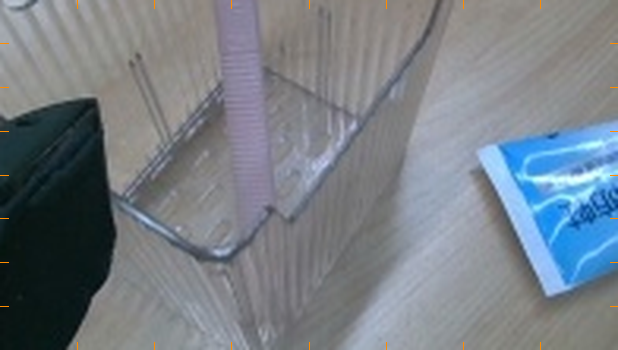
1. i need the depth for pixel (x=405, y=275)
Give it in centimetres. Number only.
24
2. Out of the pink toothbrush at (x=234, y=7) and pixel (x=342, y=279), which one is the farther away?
pixel (x=342, y=279)
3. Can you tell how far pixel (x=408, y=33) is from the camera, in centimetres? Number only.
20
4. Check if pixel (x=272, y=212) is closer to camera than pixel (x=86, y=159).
No
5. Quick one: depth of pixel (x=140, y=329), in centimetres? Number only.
23
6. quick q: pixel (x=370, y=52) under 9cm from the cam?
No
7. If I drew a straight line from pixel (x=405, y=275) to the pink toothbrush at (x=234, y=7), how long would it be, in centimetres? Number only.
11
